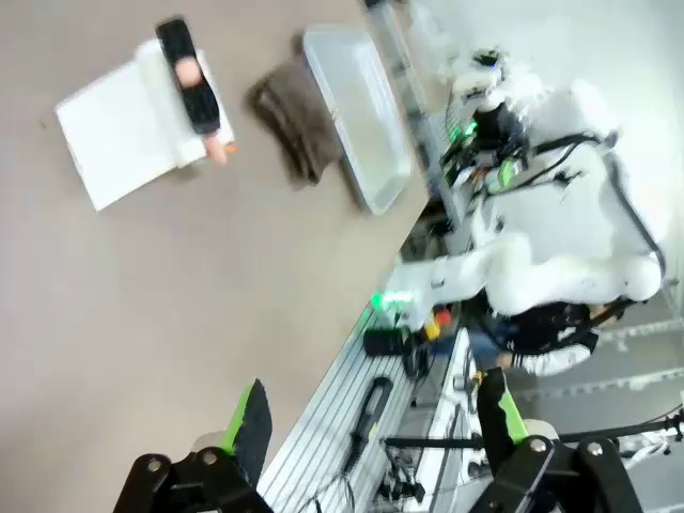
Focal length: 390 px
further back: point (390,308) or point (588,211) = point (588,211)
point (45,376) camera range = 9.0 inches
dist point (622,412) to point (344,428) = 112.3 inches
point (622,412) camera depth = 92.6 inches
